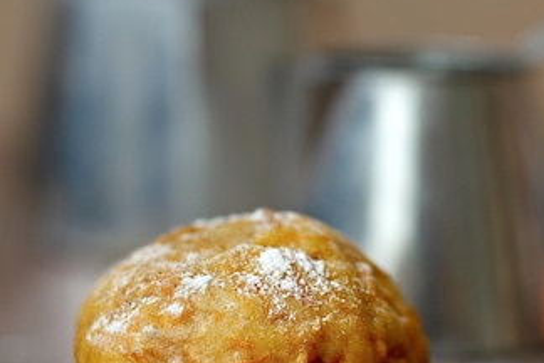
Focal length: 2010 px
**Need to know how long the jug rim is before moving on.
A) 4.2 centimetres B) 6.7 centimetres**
B

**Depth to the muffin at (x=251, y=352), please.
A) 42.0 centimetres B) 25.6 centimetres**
A

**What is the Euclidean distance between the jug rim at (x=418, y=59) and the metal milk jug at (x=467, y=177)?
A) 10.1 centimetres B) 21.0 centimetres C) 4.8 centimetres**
C

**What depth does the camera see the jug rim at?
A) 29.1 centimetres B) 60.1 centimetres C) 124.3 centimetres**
B

